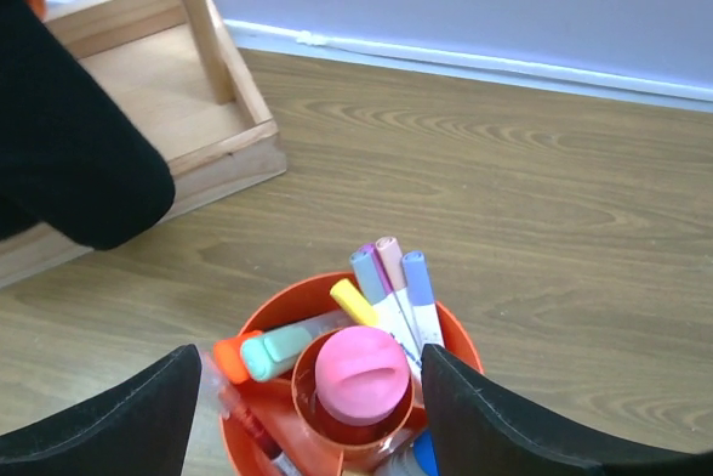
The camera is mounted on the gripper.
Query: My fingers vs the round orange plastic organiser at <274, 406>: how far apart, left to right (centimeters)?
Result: 2.7cm left.
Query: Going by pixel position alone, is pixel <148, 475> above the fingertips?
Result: No.
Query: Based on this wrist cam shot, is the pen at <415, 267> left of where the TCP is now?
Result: No.
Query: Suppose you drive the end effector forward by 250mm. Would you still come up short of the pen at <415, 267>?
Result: No.
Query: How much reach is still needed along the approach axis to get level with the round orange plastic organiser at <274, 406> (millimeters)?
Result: 56mm.
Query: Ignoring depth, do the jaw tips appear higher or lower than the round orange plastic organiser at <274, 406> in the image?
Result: Higher.
